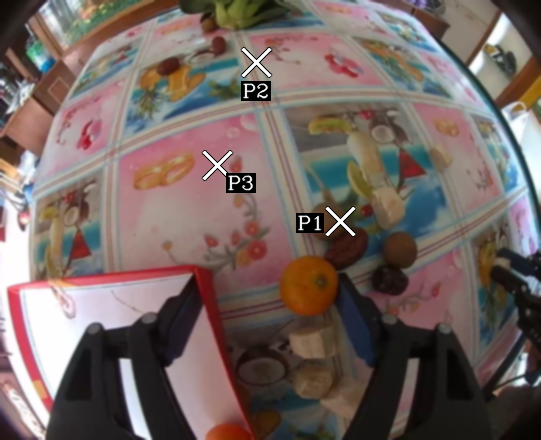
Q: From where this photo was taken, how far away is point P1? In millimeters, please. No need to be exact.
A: 112 mm
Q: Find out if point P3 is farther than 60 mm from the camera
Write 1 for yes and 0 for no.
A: 1
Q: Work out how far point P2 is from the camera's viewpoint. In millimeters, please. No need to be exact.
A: 168 mm
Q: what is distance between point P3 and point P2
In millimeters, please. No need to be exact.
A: 128 mm
